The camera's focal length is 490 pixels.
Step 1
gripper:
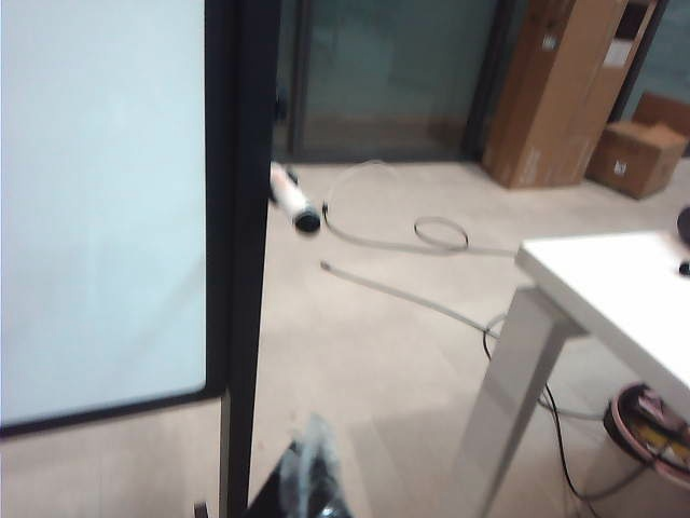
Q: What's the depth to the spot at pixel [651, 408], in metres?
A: 1.01
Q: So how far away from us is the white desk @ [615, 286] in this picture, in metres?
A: 0.45
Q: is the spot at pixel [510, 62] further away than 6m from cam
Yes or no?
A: no
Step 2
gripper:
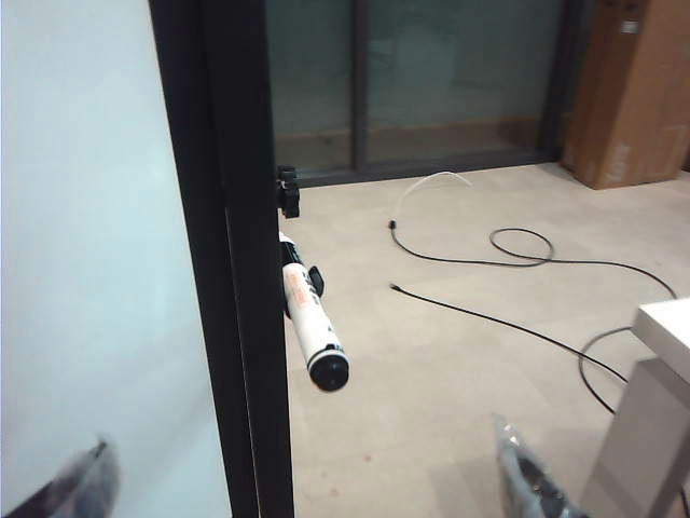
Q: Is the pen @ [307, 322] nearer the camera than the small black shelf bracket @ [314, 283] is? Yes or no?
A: yes
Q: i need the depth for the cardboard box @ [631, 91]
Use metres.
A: 2.15
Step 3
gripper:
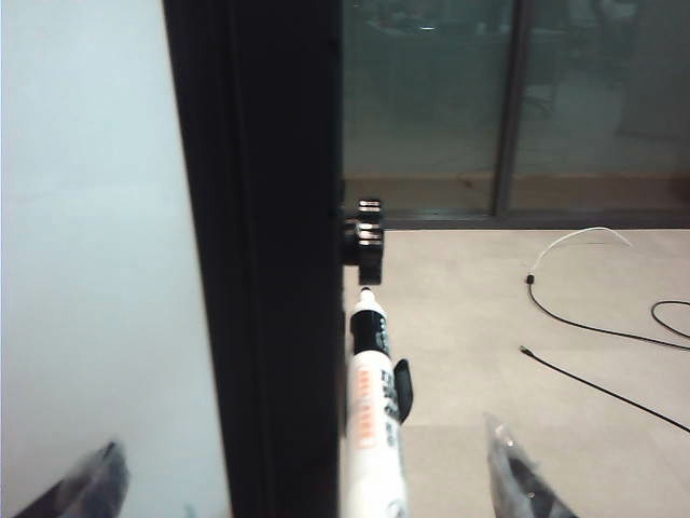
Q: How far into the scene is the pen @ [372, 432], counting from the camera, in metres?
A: 0.13
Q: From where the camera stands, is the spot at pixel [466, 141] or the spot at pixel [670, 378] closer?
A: spot at pixel [670, 378]
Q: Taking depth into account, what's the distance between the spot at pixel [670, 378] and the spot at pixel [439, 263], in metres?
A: 0.85
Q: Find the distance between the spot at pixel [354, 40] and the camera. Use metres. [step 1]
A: 2.22
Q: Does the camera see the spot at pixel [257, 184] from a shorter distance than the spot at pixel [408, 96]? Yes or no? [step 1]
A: yes
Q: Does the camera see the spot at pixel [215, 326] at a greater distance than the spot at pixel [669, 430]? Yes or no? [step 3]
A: no
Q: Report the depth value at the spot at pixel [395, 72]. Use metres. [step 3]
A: 1.89
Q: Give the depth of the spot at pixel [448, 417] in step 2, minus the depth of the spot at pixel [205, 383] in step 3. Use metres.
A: 1.06
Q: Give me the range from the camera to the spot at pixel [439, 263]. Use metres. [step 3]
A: 1.94
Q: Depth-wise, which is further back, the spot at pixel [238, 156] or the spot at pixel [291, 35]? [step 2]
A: spot at pixel [291, 35]
